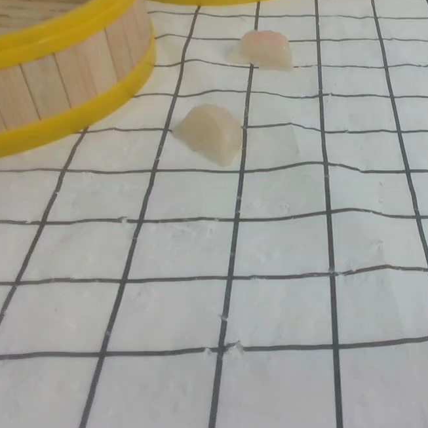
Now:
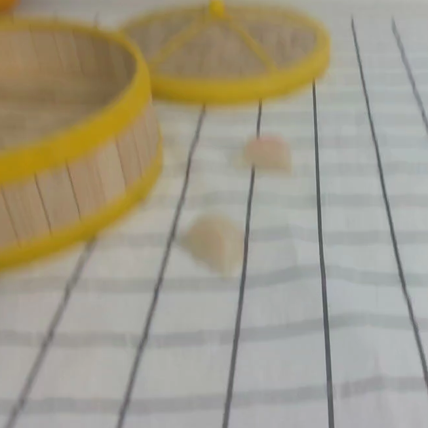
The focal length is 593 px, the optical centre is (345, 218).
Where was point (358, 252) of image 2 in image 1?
[363, 146]
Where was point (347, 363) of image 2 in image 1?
[351, 249]
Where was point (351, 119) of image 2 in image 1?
[356, 18]
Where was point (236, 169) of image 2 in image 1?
[234, 62]
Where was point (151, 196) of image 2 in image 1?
[146, 88]
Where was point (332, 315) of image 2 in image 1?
[335, 202]
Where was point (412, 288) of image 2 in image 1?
[417, 178]
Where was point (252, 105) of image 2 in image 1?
[250, 5]
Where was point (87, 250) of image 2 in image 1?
[79, 136]
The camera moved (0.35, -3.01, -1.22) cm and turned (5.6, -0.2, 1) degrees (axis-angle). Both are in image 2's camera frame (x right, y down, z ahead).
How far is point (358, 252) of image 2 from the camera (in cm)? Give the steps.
Match in image 1: (363, 146)
Lens distortion: small
With the camera's turn undone = (363, 146) rotated by (-5.6, 0.2, -1) degrees = (364, 204)
Disparity in y = 204 − 252 = -48 px
Pixels from centre = 204 − 218 = -14 px
Depth = (focal length × move down − pixels from centre × move ahead) ÷ disparity = (593 × (-3.01) − (-14) × (-1.22)) ÷ (-48) = (-1784.93 − 17.08) ÷ (-48) = -1802.01 ÷ (-48) = 37.5 cm
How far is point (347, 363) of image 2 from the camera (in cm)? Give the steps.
Match in image 1: (351, 249)
Lens distortion: small
With the camera's turn undone = (351, 249) rotated by (-5.6, 0.2, -1) degrees = (354, 307)
Disparity in y = 307 − 363 = -56 px
Pixels from centre = 307 − 218 = 89 px
Depth = (focal length × move down − pixels from centre × move ahead) ÷ disparity = (593 × (-3.01) − 89 × (-1.22)) ÷ (-56) = (-1784.93 − (-108.58)) ÷ (-56) = -1676.35 ÷ (-56) = 29.9 cm
